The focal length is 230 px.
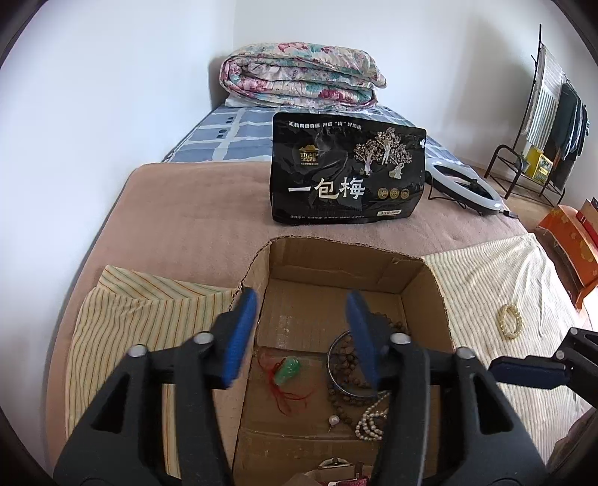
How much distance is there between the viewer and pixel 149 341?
0.563 feet

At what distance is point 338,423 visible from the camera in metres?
0.144

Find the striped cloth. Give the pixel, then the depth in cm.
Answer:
(486, 284), 26.4 cm

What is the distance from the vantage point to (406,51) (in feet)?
3.430

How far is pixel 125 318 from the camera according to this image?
0.181 meters

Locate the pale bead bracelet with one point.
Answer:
(510, 322)

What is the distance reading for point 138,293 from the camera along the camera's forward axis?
20.7 centimetres

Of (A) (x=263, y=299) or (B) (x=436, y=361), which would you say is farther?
(A) (x=263, y=299)

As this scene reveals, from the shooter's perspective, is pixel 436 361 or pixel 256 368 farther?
pixel 256 368

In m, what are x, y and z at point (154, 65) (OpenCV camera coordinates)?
(-0.339, -0.399, 0.345)

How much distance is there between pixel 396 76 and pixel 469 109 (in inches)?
29.86

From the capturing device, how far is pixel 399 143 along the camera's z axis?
0.294m

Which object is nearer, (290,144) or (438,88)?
(290,144)

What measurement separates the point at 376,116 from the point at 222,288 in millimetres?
1133

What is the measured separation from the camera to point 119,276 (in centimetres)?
21.4

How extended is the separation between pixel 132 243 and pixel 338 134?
0.317 metres

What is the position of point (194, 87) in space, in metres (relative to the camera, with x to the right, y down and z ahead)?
(-0.369, -0.520, 0.623)

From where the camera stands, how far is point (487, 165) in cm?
165.6

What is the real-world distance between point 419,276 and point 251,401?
20.0cm
